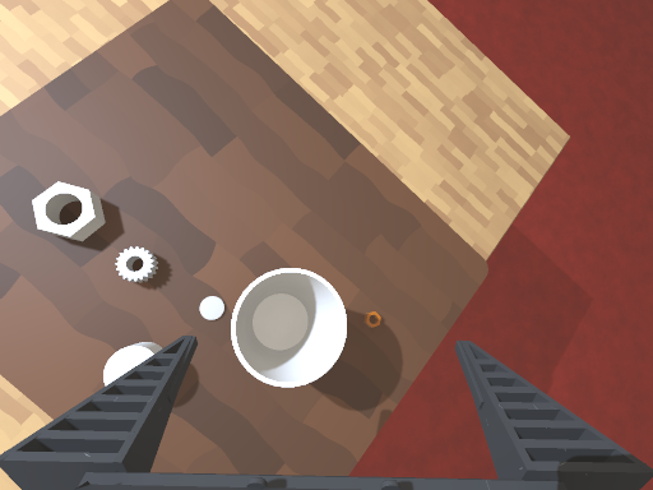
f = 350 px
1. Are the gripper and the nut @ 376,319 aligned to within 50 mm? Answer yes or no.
No
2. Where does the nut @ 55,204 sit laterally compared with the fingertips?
It's 213 mm left.
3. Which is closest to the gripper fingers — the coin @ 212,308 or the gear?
That's the coin.
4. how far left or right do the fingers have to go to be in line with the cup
Roughly 34 mm left for the cup.
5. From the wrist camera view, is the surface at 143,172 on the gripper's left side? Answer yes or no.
Yes
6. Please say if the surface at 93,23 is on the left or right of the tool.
Left, no doubt.
